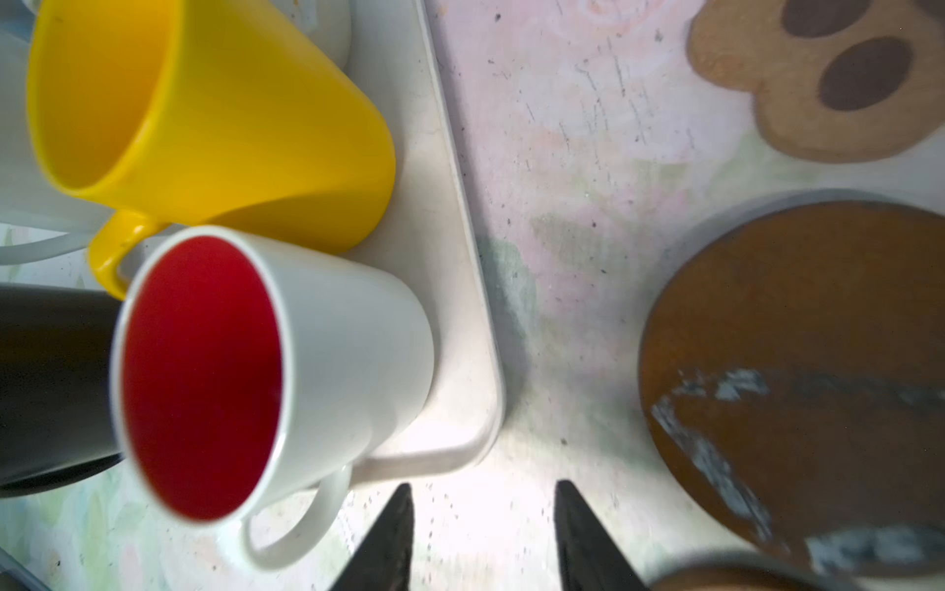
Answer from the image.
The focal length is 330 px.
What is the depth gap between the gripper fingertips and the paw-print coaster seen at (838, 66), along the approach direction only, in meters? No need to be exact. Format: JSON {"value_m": 0.07}
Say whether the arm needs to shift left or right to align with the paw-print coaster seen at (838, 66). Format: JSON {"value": "right"}
